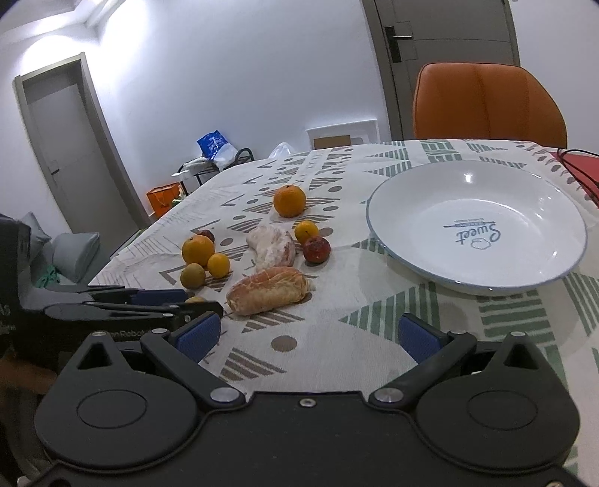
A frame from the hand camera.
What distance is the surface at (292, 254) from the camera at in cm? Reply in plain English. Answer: The distance between the lens and the surface at (292, 254) is 26.9 centimeters.
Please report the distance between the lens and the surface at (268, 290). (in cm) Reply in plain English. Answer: The picture puts the surface at (268, 290) at a depth of 22.6 centimeters.
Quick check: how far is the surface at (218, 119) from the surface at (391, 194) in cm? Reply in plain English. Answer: From the surface at (218, 119) to the surface at (391, 194) it is 198.6 centimeters.
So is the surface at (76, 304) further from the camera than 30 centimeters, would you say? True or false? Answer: false
